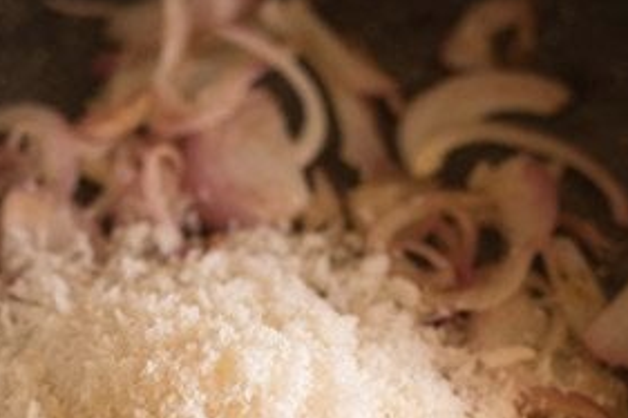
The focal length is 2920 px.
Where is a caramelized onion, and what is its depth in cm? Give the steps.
Location: (474, 106)
Edge pixels: (396, 133), (562, 83)
Span in the image = √((562 - 396)² + (133 - 83)²) = 173 px
Actual span ≈ 2.6 cm
Distance from the camera = focal length · actual span / span in the image = 2920 · 2.6 / 173 = 43.9 cm
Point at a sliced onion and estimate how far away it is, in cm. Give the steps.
Location: (524, 144)
Edge pixels: (430, 137), (620, 179)
Span in the image = √((620 - 430)² + (179 - 137)²) = 195 px
Actual span ≈ 2.9 cm
Distance from the camera = focal length · actual span / span in the image = 2920 · 2.9 / 195 = 43.4 cm
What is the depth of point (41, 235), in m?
0.425
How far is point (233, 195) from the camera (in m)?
0.430
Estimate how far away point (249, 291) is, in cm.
40.1
